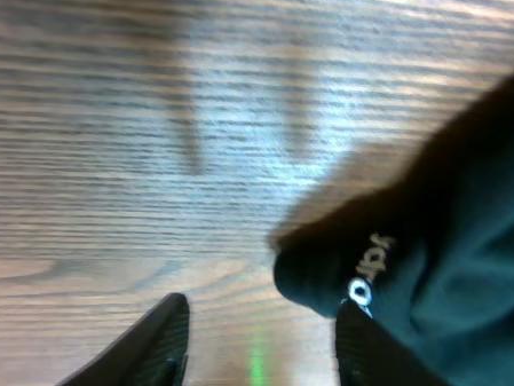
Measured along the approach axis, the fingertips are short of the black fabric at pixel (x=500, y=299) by 27 millimetres.
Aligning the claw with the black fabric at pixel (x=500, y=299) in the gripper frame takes 83 millimetres right and 21 millimetres down.
